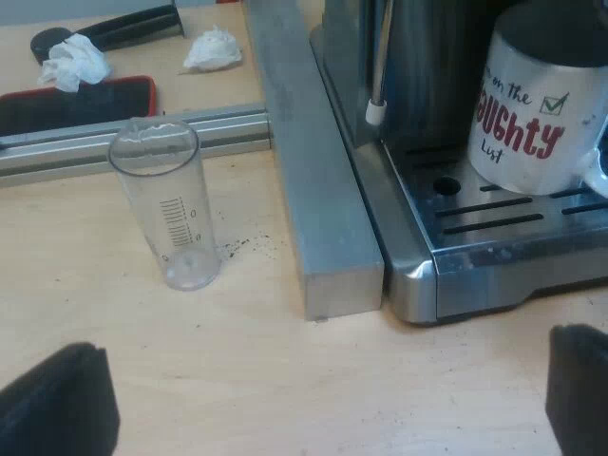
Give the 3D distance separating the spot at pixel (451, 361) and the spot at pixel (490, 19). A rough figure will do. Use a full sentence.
The Euclidean distance from the spot at pixel (451, 361) to the spot at pixel (490, 19) measures 21 cm.
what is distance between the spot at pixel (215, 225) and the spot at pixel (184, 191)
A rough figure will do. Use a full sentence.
The Euclidean distance from the spot at pixel (215, 225) to the spot at pixel (184, 191) measures 11 cm.
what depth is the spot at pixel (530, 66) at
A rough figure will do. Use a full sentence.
The distance between the lens and the spot at pixel (530, 66) is 31 cm.
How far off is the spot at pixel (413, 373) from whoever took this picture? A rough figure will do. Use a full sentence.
The distance from the camera to the spot at pixel (413, 373) is 35 cm.
